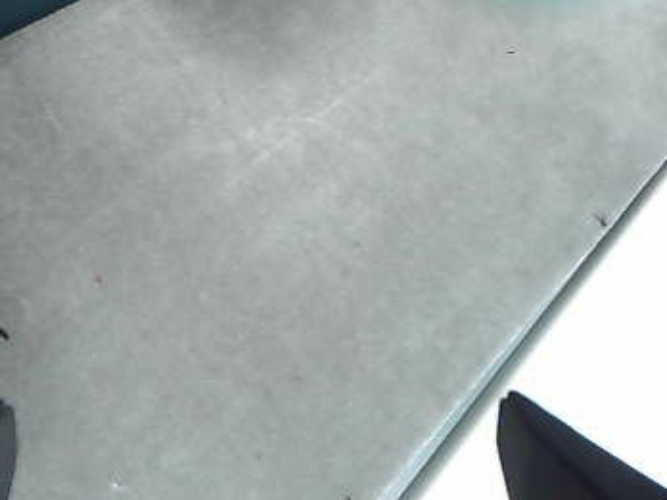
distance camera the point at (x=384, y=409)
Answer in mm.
391mm
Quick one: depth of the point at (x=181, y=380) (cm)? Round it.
35cm
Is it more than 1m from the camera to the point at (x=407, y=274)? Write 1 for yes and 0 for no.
0
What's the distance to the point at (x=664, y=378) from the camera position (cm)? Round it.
47cm
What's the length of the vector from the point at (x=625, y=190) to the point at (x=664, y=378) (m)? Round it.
0.11m
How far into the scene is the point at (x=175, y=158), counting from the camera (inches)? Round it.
15in
